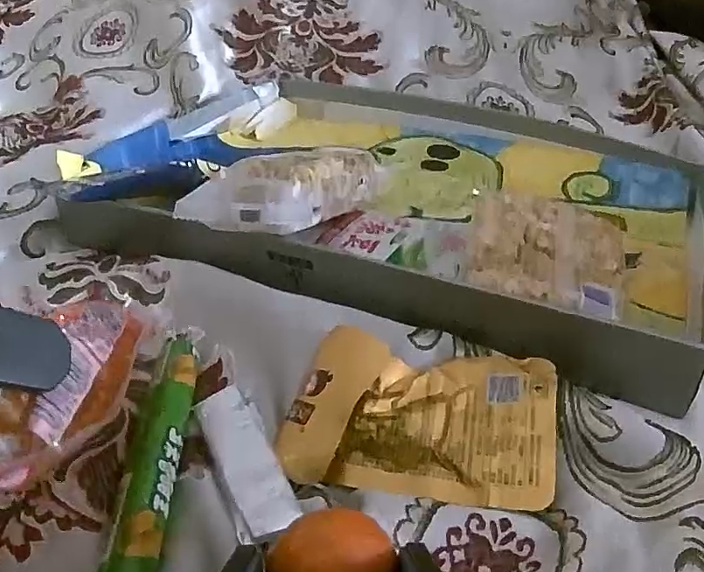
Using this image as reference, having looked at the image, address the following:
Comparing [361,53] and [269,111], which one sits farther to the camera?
[361,53]

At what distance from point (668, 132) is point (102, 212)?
0.452 metres

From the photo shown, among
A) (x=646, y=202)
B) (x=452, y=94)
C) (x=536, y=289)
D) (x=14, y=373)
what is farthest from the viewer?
(x=452, y=94)

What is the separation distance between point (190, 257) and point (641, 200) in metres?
0.292

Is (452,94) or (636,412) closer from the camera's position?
(636,412)

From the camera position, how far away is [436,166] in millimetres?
446

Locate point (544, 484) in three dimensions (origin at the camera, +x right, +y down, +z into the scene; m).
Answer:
(0.067, 0.066, 0.210)

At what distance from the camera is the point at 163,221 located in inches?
12.24

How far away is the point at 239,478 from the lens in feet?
0.684

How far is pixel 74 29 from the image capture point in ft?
1.890

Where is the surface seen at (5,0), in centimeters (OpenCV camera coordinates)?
(-39.5, -35.7, 63.6)

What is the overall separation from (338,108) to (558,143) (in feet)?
0.574

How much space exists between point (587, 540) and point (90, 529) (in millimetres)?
163

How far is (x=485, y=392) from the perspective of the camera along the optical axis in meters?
0.238

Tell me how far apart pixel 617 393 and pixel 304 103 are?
1.221ft

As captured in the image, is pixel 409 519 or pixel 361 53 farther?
pixel 361 53

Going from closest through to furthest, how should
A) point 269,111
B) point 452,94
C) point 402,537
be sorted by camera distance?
point 402,537 < point 269,111 < point 452,94

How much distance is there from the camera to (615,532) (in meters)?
0.192

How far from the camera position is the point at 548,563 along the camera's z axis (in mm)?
182

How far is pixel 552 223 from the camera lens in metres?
0.305

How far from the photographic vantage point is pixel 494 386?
0.784ft

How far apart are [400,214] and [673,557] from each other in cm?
24.8

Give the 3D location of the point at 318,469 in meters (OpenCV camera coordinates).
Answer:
(-0.011, 0.062, 0.215)
